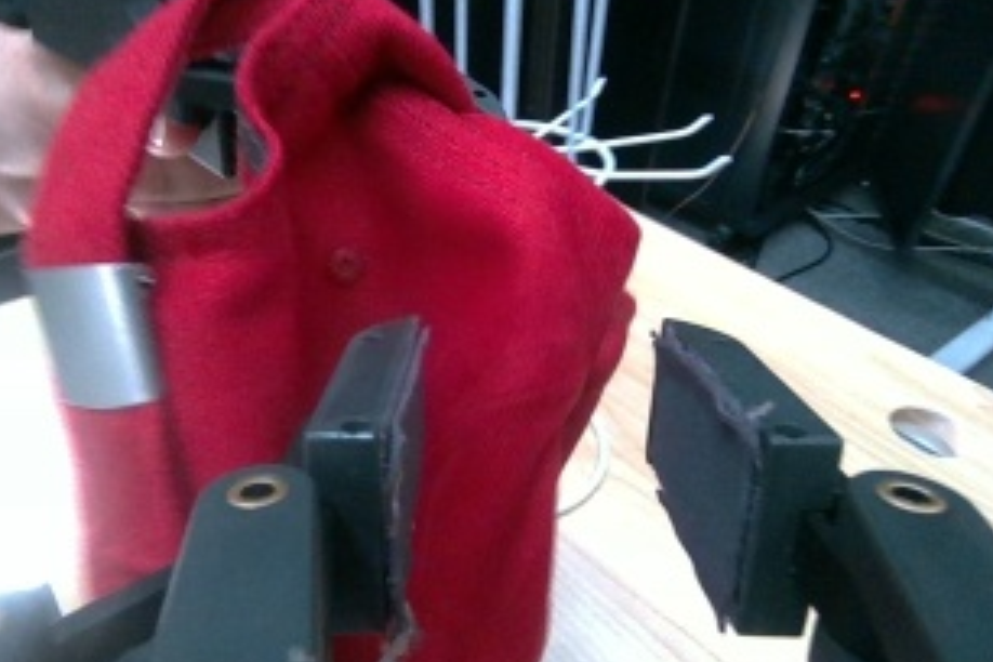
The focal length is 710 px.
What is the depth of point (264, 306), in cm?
12.9
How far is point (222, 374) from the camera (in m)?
0.128
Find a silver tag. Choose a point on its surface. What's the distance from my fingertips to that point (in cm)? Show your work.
Where the fingertips would meet: at (525, 387), depth ≈ 11.2 cm
Silver tag: at (98, 335), depth ≈ 12.2 cm
Forward = object depth − fingertip depth = 12.2 − 11.2 = 1.0 cm
Right of the fingertips ≈ -7.3 cm
Down from the fingertips ≈ -0.8 cm
Total distance = √(forward² + right² + down²) = √(1.0² + (-7.3)² + (-0.8)²) = 7.4 cm
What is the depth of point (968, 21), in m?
1.499
